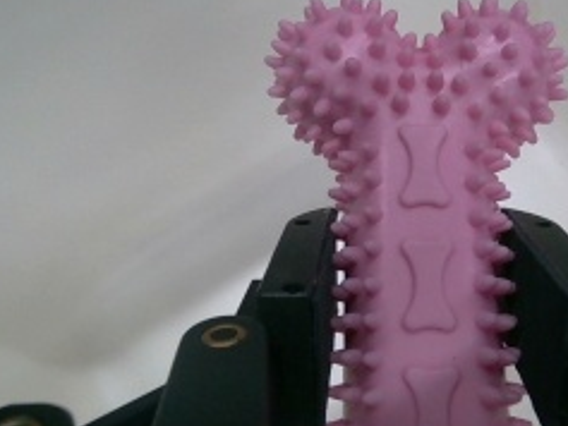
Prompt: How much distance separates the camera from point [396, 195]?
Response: Roughly 8.7cm

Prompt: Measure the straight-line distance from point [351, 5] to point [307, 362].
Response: Roughly 6.4cm

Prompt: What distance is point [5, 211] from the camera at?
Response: Roughly 18.7cm

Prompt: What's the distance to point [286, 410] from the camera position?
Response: Roughly 7.8cm

